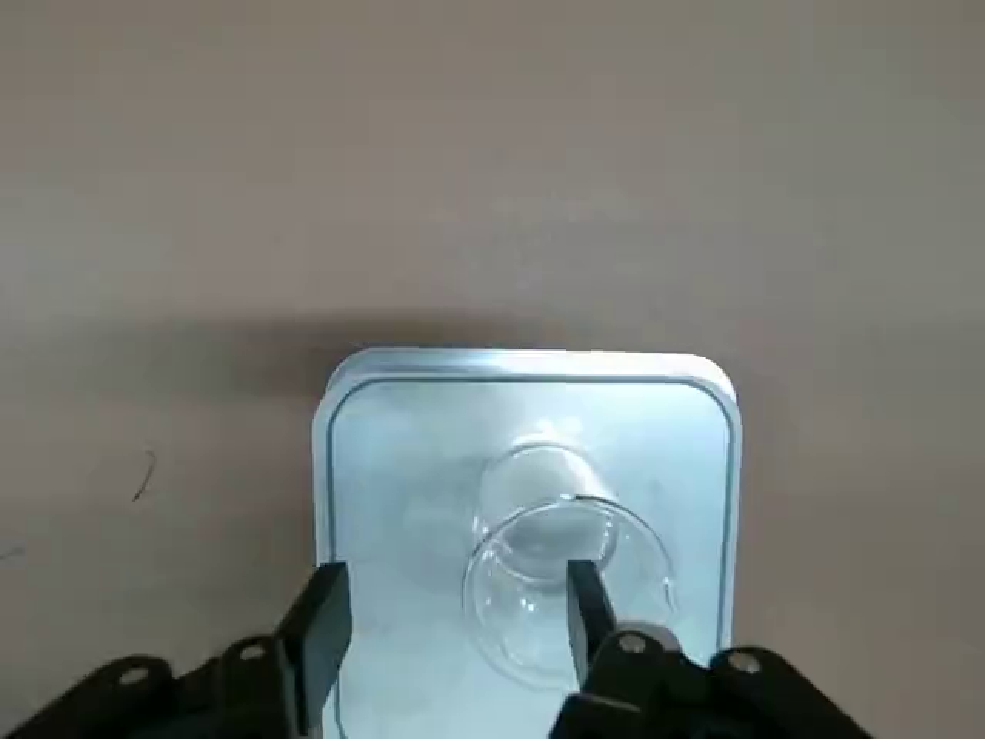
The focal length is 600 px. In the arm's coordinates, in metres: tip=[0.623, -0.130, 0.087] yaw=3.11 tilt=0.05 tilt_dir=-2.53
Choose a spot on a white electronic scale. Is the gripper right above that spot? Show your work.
White electronic scale: pixel (399, 447)
Going straight down, the gripper lands at: (464, 522)
Offset right in the image ≈ -0.021 m
Offset up in the image ≈ 0.026 m
Image right, in the arm's axes = (cos(yaw), sin(yaw)) = (cos(3.11), sin(3.11)) = (-1.000, 0.032)
Image up, in the arm's axes = (-sin(yaw), cos(yaw)) = (-0.032, -1.000)
Move = offset right * image right + offset up * image up = -0.021 * (-1.000, 0.032) + 0.026 * (-0.032, -1.000) = (0.020, -0.027) m
Goal = tip + move = (0.623, -0.130) + (0.020, -0.027) = (0.643, -0.157) m
Distance to move = sqrt(0.020^2 + (-0.027)^2) = 0.034 m
Lined up (within 0.02 m)? 0.034 >= 0.02, so no
